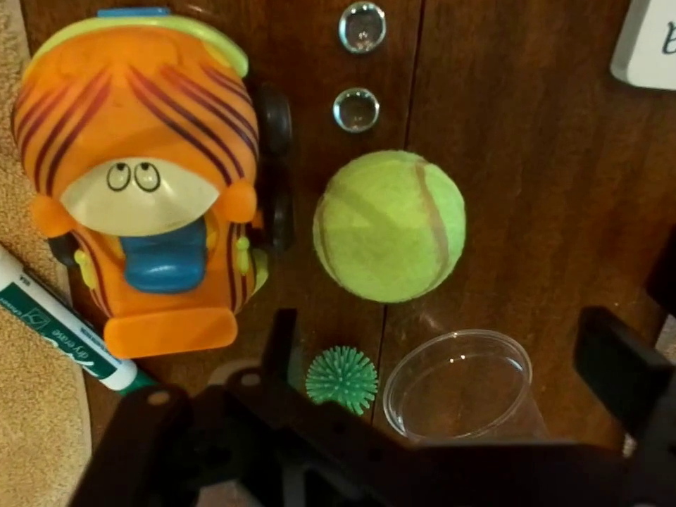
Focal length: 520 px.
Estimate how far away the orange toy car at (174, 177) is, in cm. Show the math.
Real size ≈ 7.0 cm
Edges: (36, 195), (259, 166)
Apparent size = sqrt((259 - 36)^2 + (195 - 166)^2) = 225 px
Distance = focal length * real size / apparent size = 520 * 7.0 / 225 = 16.2 cm
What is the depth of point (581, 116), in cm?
24.0
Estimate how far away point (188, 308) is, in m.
0.194
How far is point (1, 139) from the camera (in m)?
0.198
